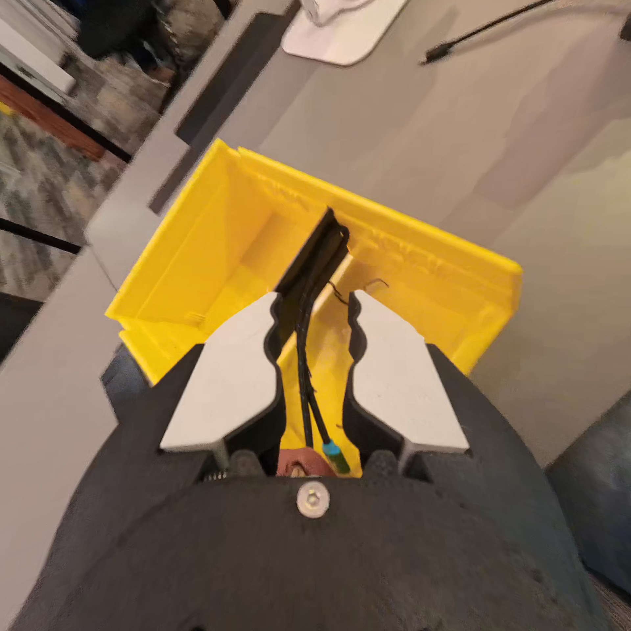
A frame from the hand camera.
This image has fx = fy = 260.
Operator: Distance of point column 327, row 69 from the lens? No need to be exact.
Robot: about 36 centimeters
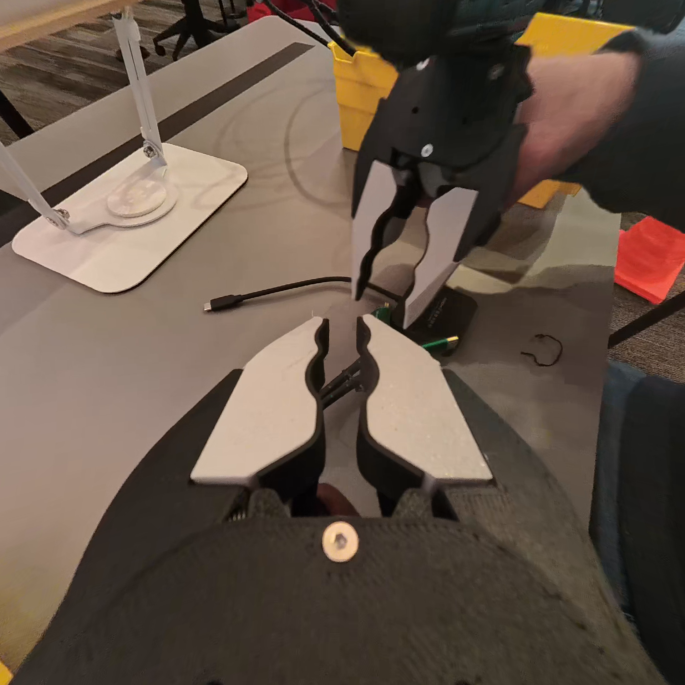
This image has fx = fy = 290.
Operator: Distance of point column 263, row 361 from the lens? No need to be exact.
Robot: about 10 centimeters
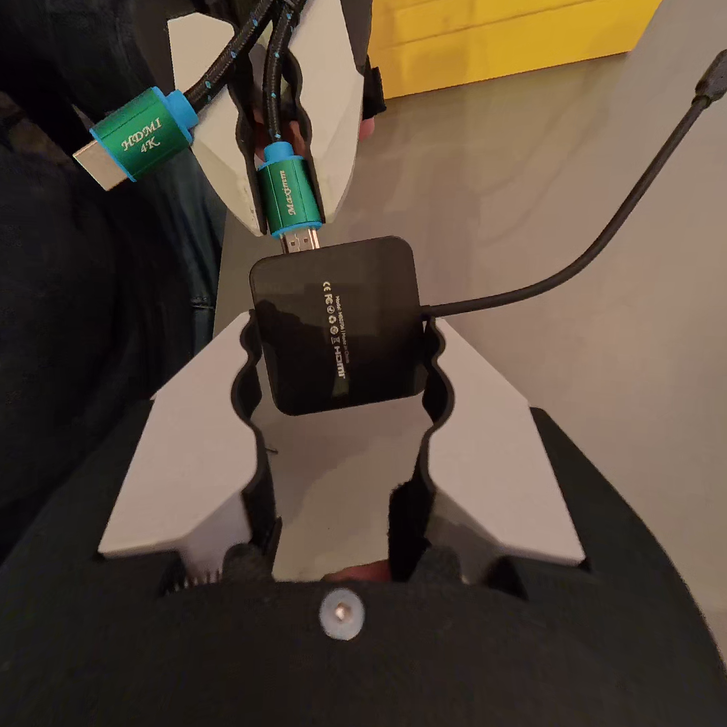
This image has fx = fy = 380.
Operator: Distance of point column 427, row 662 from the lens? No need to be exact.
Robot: about 5 centimeters
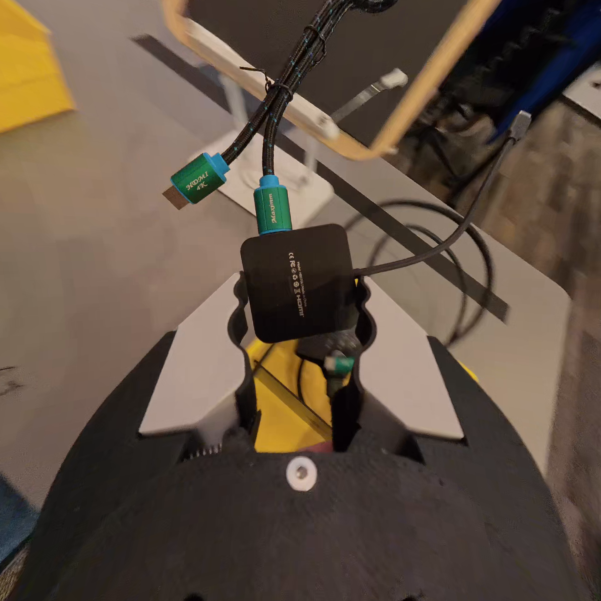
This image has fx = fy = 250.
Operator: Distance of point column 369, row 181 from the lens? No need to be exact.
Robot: about 53 centimeters
